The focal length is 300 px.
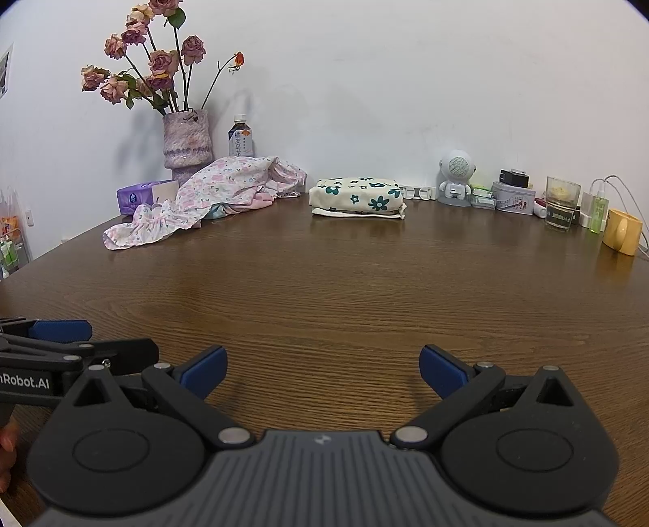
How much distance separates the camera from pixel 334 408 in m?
0.163

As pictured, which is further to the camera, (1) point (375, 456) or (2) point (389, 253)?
(2) point (389, 253)

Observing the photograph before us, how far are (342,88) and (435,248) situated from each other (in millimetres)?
504

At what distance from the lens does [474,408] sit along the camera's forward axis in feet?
0.214

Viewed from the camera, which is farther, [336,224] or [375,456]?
[336,224]

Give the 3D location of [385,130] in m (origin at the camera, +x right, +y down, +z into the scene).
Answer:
(0.151, -0.353, 0.674)

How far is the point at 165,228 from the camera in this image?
450mm

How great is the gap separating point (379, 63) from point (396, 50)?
5.7cm

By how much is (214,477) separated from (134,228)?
1.676 ft

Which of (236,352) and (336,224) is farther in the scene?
(336,224)

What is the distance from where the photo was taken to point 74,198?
0.933 metres

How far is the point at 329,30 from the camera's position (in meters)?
0.579

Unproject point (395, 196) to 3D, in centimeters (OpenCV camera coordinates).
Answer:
(12.2, -13.5, 50.0)

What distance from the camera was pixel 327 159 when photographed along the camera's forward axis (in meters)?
0.731

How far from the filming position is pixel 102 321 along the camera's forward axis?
234mm

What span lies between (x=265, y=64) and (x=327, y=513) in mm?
859

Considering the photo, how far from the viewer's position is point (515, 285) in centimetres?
29.1

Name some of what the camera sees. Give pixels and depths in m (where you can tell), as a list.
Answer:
- glass tumbler (562,203)
- pink garment (203,199): 0.530 m
- folded cloth (357,199): 0.513 m
- yellow mug (621,231)
